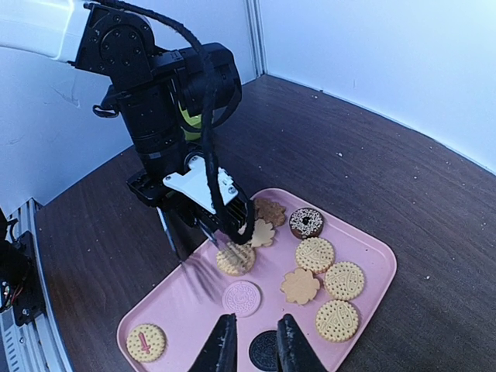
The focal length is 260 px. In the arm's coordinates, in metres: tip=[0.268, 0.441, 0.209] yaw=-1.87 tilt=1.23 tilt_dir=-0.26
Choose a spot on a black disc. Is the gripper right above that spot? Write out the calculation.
Black disc: at (267, 351)
Where the gripper would land: (279, 370)
Gap right in the picture ≈ -0.010 m
Gap up in the picture ≈ 0.022 m
Picture right, in the arm's axes = (cos(yaw), sin(yaw)) = (cos(-1.87), sin(-1.87)) = (-0.295, -0.956)
Picture up, in the arm's axes = (-sin(yaw), cos(yaw)) = (0.956, -0.295)
Move = gap right × picture right + gap up × picture up = -0.010 × (-0.295, -0.956) + 0.022 × (0.956, -0.295) = (0.024, 0.003) m
New position = tip + move = (0.268, 0.441) + (0.024, 0.003) = (0.292, 0.444) m
Length of the move = √(0.024² + 0.003²) = 0.024 m
Lined up (within 0.02 m)? 0.024 ≥ 0.02, so no
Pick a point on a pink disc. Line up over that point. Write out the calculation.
Pink disc: at (243, 298)
Where the gripper would land: (279, 370)
Gap right in the picture ≈ -0.036 m
Gap up in the picture ≈ 0.086 m
Picture right, in the arm's axes = (cos(yaw), sin(yaw)) = (cos(-1.87), sin(-1.87)) = (-0.295, -0.956)
Picture up, in the arm's axes = (-sin(yaw), cos(yaw)) = (0.956, -0.295)
Move = gap right × picture right + gap up × picture up = -0.036 × (-0.295, -0.956) + 0.086 × (0.956, -0.295) = (0.093, 0.009) m
New position = tip + move = (0.268, 0.441) + (0.093, 0.009) = (0.361, 0.450) m
Length of the move = √(0.093² + 0.009²) = 0.093 m
Lined up before moving (within 0.02 m)? 0.093 ≥ 0.02, so no
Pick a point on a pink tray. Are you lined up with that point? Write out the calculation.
Pink tray: at (372, 260)
Where the gripper would land: (279, 370)
Gap right in the picture ≈ 0.124 m
Gap up in the picture ≈ 0.119 m
Picture right, in the arm's axes = (cos(yaw), sin(yaw)) = (cos(-1.87), sin(-1.87)) = (-0.295, -0.956)
Picture up, in the arm's axes = (-sin(yaw), cos(yaw)) = (0.956, -0.295)
Move = gap right × picture right + gap up × picture up = 0.124 × (-0.295, -0.956) + 0.119 × (0.956, -0.295) = (0.077, -0.154) m
New position = tip + move = (0.268, 0.441) + (0.077, -0.154) = (0.345, 0.287) m
Length of the move = √(0.077² + (-0.154)²) = 0.172 m
Lined up (within 0.02 m)? 0.172 ≥ 0.02, so no
